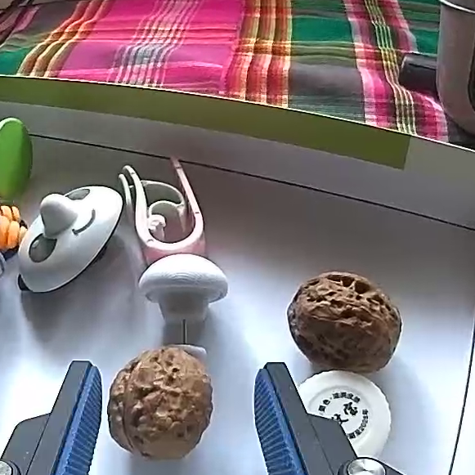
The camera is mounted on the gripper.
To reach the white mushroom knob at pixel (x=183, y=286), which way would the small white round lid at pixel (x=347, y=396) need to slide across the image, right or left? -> Left
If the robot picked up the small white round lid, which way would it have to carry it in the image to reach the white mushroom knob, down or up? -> Up
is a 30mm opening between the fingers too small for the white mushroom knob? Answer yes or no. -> No
